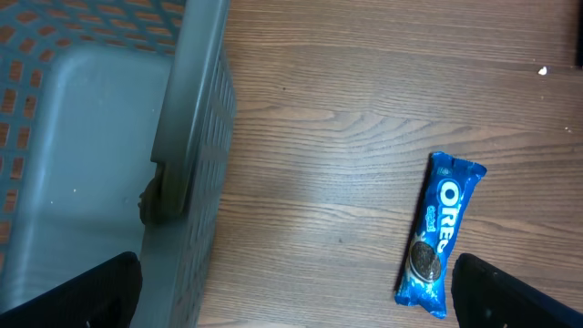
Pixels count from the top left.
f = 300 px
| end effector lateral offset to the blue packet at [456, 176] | right: 20.2 centimetres |
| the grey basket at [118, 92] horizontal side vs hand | left |
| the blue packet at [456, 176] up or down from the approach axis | down |
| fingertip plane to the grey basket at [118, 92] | 31.9 centimetres |
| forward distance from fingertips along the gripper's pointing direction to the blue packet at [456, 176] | 25.0 centimetres |
